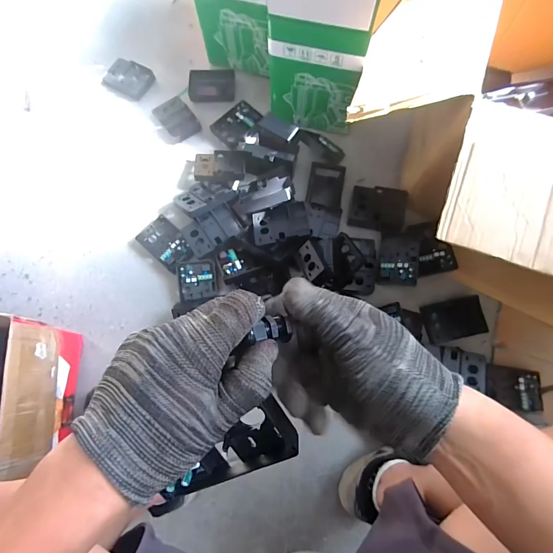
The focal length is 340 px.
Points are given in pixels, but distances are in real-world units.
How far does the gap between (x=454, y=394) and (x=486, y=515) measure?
8.8 cm

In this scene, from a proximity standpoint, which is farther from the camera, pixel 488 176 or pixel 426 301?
pixel 426 301

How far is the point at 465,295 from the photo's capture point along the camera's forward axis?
2.462 feet

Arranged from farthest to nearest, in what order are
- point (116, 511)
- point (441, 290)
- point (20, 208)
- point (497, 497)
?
point (20, 208) → point (441, 290) → point (497, 497) → point (116, 511)

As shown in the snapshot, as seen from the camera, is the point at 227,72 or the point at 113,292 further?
the point at 227,72

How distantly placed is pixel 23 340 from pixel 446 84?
822 millimetres

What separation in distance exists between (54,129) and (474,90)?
0.949m

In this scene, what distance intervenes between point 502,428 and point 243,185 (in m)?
0.725

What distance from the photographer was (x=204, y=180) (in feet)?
2.680

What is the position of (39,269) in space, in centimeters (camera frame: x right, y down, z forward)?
(-55.4, -1.6, 78.9)

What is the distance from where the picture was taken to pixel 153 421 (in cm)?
18.6

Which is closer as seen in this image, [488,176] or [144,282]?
[488,176]

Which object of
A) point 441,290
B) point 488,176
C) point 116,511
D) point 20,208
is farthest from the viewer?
point 20,208

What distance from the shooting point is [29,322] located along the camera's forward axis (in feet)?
1.997

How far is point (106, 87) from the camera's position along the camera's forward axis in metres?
0.894

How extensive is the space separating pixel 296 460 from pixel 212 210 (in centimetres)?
56.2

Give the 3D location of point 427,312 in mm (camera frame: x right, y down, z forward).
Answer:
(337, 81, 754)

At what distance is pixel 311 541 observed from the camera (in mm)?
646

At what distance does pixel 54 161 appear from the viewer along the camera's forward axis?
87.4cm

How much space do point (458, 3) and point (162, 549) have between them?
3.064 ft

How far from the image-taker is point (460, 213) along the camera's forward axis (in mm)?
468

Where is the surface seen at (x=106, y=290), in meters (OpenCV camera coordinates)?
(-0.396, 0.033, 0.785)

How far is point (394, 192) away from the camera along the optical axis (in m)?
0.773
